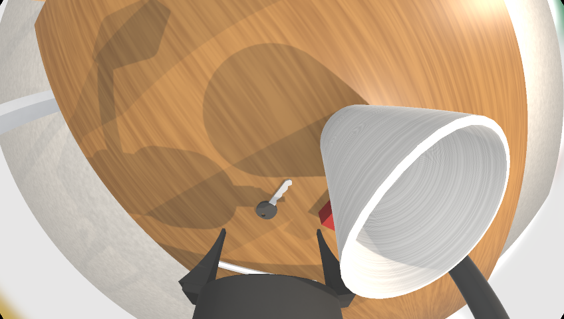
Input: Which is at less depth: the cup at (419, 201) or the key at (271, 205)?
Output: The cup.
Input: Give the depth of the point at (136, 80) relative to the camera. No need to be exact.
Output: 5 inches.
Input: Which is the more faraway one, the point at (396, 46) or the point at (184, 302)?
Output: The point at (184, 302).
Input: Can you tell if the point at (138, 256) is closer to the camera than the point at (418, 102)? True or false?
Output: False.
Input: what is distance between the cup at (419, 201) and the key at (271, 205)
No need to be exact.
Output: 5 inches.
